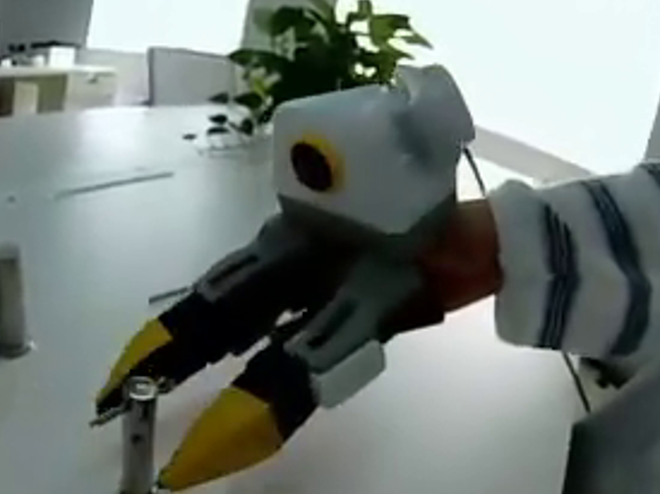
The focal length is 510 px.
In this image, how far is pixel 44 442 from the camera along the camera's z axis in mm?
206

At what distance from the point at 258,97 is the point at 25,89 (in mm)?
2991

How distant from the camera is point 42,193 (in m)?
0.532

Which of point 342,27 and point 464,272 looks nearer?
point 464,272

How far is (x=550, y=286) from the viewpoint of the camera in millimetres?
248

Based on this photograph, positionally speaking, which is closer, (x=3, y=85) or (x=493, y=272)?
(x=493, y=272)

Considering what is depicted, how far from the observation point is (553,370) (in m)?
0.426

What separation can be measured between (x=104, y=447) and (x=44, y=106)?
3.420 m

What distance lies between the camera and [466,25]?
8.027 feet

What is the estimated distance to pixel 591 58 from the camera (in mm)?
2182

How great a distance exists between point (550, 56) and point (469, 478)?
8.290ft

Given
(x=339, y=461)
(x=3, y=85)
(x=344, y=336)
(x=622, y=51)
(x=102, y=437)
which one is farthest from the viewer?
(x=3, y=85)

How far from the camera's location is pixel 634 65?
6.835 ft

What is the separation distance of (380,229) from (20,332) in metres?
0.216

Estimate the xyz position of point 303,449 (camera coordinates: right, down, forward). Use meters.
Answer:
(-0.013, 0.107, 0.255)

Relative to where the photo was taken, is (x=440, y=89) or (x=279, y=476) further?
(x=279, y=476)

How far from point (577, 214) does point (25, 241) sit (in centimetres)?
43.7

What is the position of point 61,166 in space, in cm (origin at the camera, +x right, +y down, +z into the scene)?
(-37.3, -12.8, 64.9)

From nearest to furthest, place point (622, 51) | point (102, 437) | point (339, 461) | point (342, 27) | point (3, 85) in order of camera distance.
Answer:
point (102, 437) < point (339, 461) < point (342, 27) < point (622, 51) < point (3, 85)

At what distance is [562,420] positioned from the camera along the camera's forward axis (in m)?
0.350

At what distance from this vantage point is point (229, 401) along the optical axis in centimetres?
18.0

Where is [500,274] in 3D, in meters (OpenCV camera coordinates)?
(0.090, 0.012, 0.259)

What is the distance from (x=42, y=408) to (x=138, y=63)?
12.880 ft
